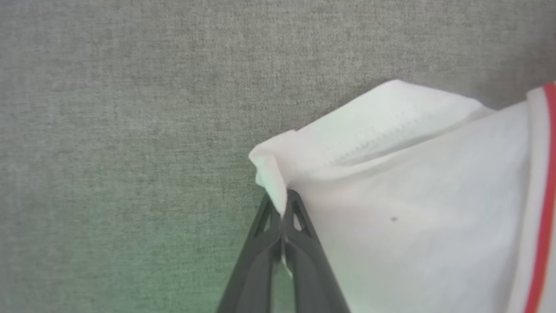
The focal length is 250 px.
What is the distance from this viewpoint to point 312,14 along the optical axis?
0.101 metres

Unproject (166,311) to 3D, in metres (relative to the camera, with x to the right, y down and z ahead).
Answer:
(-0.046, 0.064, 0.104)

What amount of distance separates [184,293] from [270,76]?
9.5 centimetres

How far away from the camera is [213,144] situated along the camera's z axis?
4.02 inches

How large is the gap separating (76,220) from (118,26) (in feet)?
0.257

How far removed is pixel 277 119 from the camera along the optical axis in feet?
0.335

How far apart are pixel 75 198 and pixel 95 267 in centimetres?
2.8

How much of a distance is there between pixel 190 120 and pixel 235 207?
1.53 inches

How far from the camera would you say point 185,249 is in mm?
103

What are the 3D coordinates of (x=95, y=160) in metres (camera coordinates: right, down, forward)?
(-0.072, 0.002, 0.101)

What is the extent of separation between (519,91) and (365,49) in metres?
0.071

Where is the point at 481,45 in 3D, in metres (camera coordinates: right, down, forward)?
(0.087, -0.047, 0.103)

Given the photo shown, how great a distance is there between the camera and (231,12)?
9.9cm

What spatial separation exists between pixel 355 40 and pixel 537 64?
8.4 centimetres

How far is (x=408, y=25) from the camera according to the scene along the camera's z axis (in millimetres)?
102

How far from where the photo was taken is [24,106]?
100 mm

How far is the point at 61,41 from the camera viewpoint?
0.327 ft

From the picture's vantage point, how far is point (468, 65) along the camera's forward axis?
10.2cm
